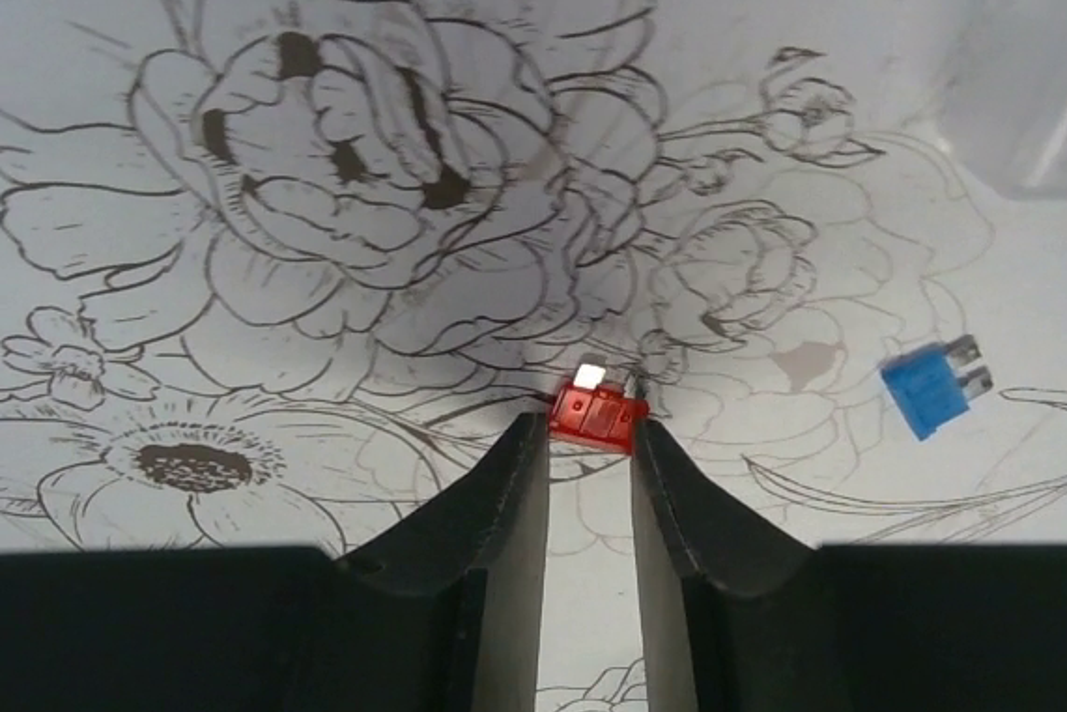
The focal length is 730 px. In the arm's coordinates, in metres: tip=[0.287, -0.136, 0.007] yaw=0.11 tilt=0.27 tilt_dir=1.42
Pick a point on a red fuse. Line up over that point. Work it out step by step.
Red fuse: at (595, 415)
Going straight down, the gripper lands at: (568, 430)
Offset right in the image ≈ 0.005 m
Offset up in the image ≈ 0.002 m
Image right, in the arm's axes = (cos(yaw), sin(yaw)) = (cos(0.11), sin(0.11)) = (0.994, 0.110)
Image up, in the arm's axes = (-sin(yaw), cos(yaw)) = (-0.110, 0.994)
Move = offset right * image right + offset up * image up = 0.005 * (0.994, 0.110) + 0.002 * (-0.110, 0.994) = (0.005, 0.003) m
Goal = tip + move = (0.287, -0.136) + (0.005, 0.003) = (0.292, -0.133) m
Length of the move = sqrt(0.005^2 + 0.003^2) = 0.006 m
Lined up already (within 0.02 m)? 0.006 < 0.02, so yes
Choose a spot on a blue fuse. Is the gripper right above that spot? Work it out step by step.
Blue fuse: at (931, 382)
Going straight down, the gripper lands at: (568, 430)
Offset right in the image ≈ 0.073 m
Offset up in the image ≈ 0.008 m
Image right, in the arm's axes = (cos(yaw), sin(yaw)) = (cos(0.11), sin(0.11)) = (0.994, 0.110)
Image up, in the arm's axes = (-sin(yaw), cos(yaw)) = (-0.110, 0.994)
Move = offset right * image right + offset up * image up = 0.073 * (0.994, 0.110) + 0.008 * (-0.110, 0.994) = (0.072, 0.016) m
Goal = tip + move = (0.287, -0.136) + (0.072, 0.016) = (0.359, -0.120) m
Length of the move = sqrt(0.072^2 + 0.016^2) = 0.074 m
Lined up (within 0.02 m)? 0.074 >= 0.02, so no
